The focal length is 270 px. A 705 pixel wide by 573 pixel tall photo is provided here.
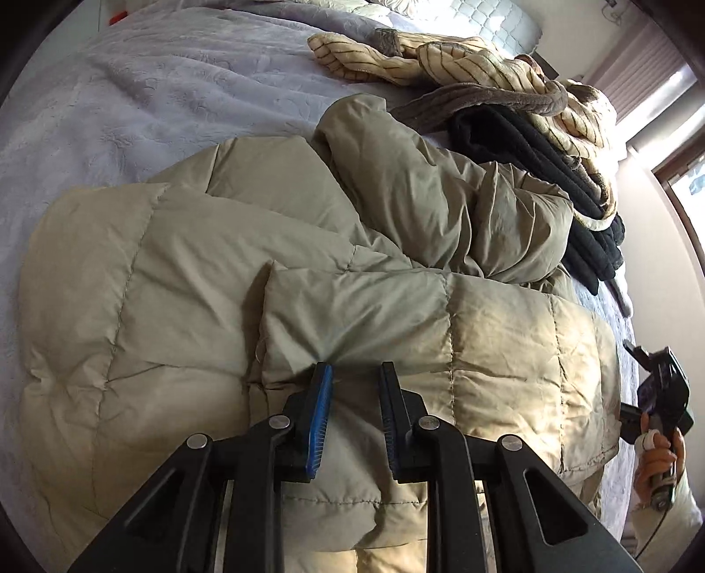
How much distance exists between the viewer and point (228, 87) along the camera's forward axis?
20.9cm

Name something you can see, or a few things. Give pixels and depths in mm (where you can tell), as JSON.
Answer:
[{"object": "beige quilted puffer jacket", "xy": [273, 273], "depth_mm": 103}, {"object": "lavender bed cover", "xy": [176, 79]}, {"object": "cream striped fleece", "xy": [485, 66]}]

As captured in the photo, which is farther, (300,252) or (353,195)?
(353,195)

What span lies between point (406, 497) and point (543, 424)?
0.348ft

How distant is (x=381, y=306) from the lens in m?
0.113

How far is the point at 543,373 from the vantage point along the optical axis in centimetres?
14.0

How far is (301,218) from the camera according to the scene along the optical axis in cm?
13.1

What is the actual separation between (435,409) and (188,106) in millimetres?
328

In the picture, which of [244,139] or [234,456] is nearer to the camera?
[234,456]

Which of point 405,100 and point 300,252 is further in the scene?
point 405,100

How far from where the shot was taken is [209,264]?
96 mm

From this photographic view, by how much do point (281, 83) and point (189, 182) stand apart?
244 millimetres

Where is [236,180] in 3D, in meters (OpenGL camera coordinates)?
(-0.062, 0.062, -0.122)

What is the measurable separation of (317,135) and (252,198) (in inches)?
2.74

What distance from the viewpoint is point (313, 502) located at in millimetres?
79

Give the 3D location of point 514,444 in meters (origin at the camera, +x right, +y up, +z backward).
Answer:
(0.046, -0.042, -0.061)

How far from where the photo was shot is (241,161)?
0.124m

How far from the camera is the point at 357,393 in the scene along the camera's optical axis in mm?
105
